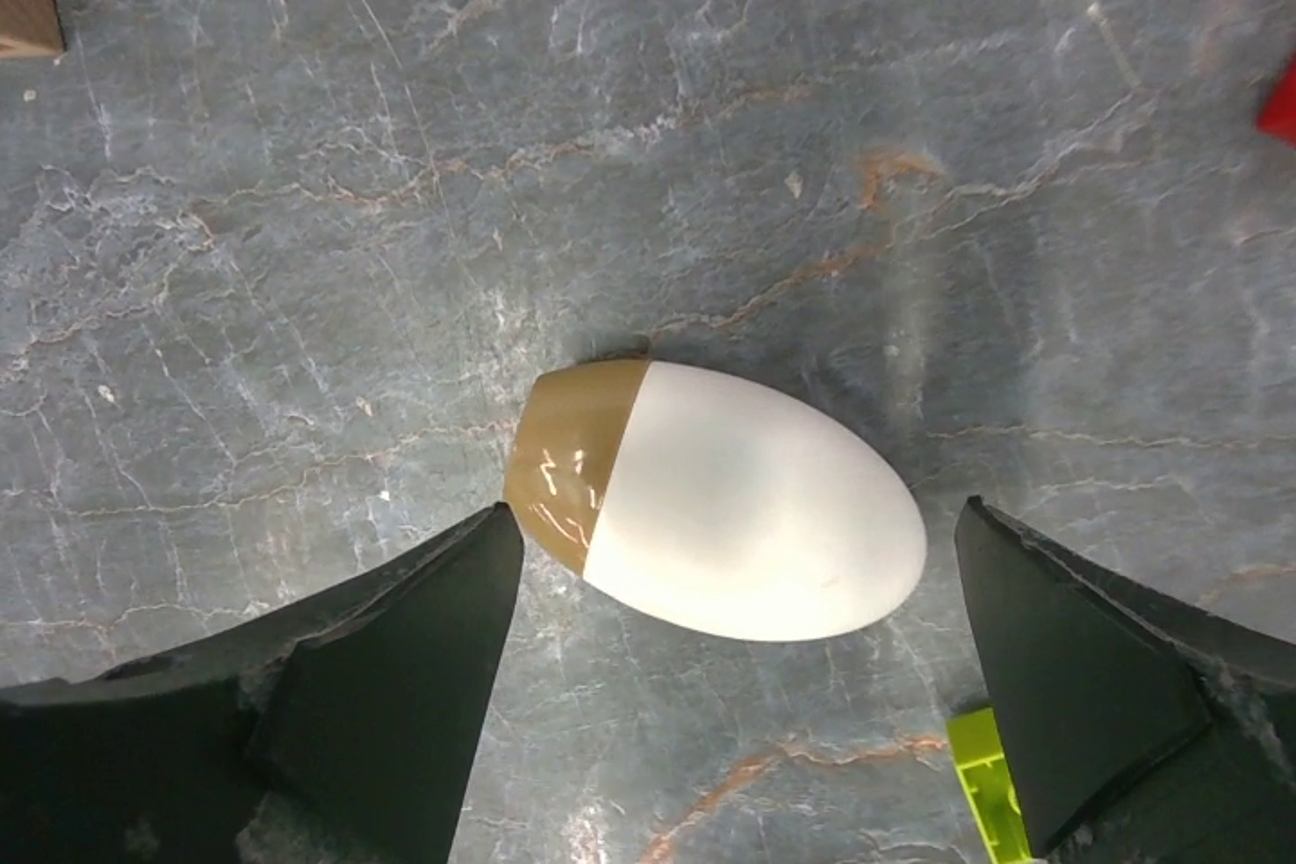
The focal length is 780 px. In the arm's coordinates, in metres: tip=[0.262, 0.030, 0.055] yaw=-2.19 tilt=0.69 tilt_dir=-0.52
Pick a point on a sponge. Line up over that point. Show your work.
Sponge: pixel (724, 495)
Going straight down, the gripper lands at: (746, 489)
Error right in the picture ≈ -0.005 m
Error up in the picture ≈ -0.001 m
Picture right, in the arm's axes = (cos(yaw), sin(yaw)) = (cos(-2.19), sin(-2.19)) = (-0.580, -0.814)
Picture up, in the arm's axes = (-sin(yaw), cos(yaw)) = (0.814, -0.580)
Move = error right × picture right + error up × picture up = -0.005 × (-0.580, -0.814) + (-0.001) × (0.814, -0.580) = (0.002, 0.005) m
New position = tip + move = (0.262, 0.030) + (0.002, 0.005) = (0.264, 0.035) m
Length of the move = √(0.002² + 0.005²) = 0.005 m
Already lined up (within 0.02 m)? 0.005 < 0.02, so yes
